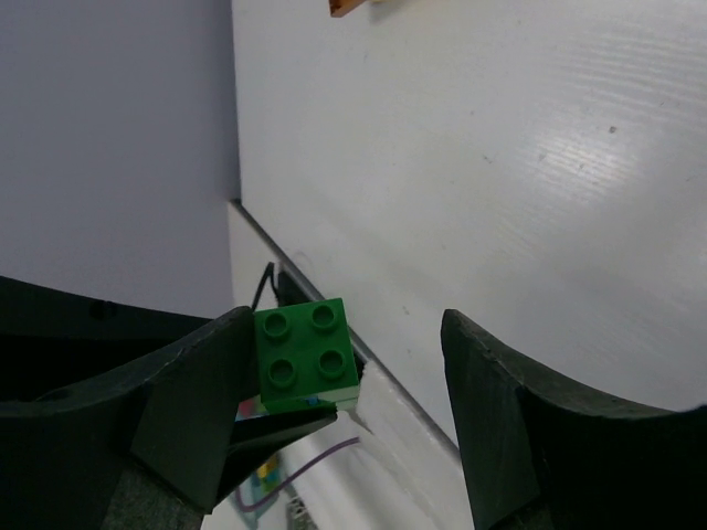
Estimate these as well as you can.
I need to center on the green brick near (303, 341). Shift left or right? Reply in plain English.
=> The green brick near (303, 341) lies to the gripper's left.
